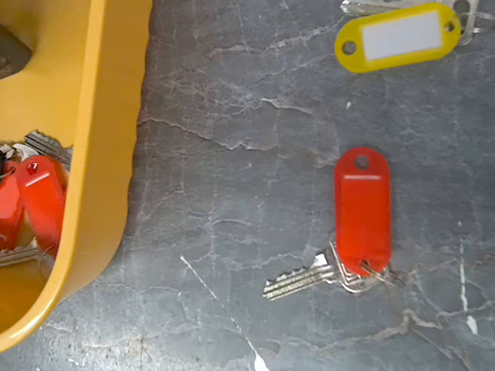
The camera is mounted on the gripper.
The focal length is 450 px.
<question>In the robot's view, is the red-tagged key at <362, 173> wider than 0.01m?
Options: Yes | No</question>
<answer>Yes</answer>
<question>Does the yellow-tagged key at <407, 36> have a width smaller than 0.01m?
Options: Yes | No</question>
<answer>No</answer>
<question>Relative to the yellow-tagged key at <407, 36>, how far left/right, up/down and forward/back is the red-tagged key at <362, 173>, using the camera's directions?
Options: left 0.02m / down 0.05m / forward 0.00m | left 0.02m / up 0.05m / forward 0.00m</question>
<answer>left 0.02m / down 0.05m / forward 0.00m</answer>
